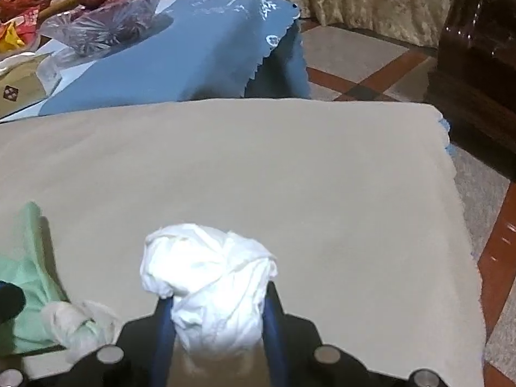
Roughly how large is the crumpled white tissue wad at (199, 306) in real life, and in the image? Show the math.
True size ≈ 4.2 cm
Endpoints: (189, 354), (217, 229)
Apparent size = √((217 - 189)² + (354 - 229)²) = 128 px
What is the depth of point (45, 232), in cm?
24.0
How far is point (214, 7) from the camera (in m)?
0.605
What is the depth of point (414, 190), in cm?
20.7
